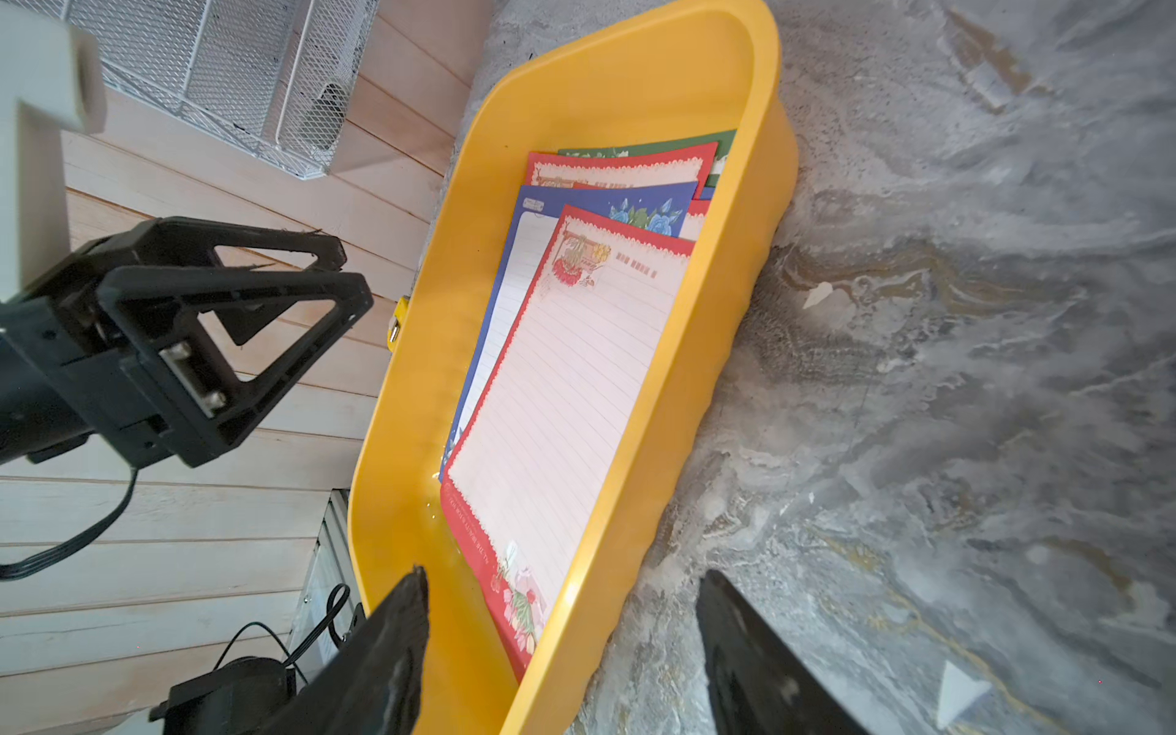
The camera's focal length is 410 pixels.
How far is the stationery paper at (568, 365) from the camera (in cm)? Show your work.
True size ≈ 25.0 cm
Opposite edges: (481, 587), (624, 224)
Apparent size = sqrt((624 - 481)^2 + (587 - 224)^2) = 390 px
Depth = focal length * true size / apparent size = 410 * 25.0 / 390 = 26.3 cm
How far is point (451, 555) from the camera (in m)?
0.320
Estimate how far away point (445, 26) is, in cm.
54.7
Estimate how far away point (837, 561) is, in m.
0.151
